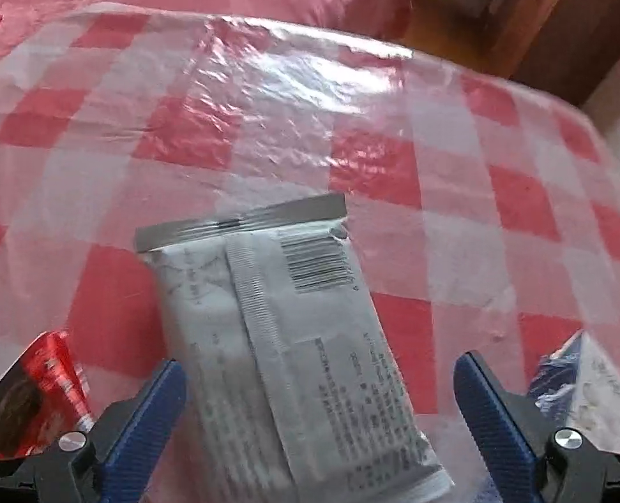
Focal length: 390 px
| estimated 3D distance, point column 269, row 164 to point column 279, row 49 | 12.3 centimeters |
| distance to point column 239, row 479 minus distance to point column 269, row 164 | -9.7 centimeters |
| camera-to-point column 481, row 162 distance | 24.6 centimeters |
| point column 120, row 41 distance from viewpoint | 24.7 centimeters |
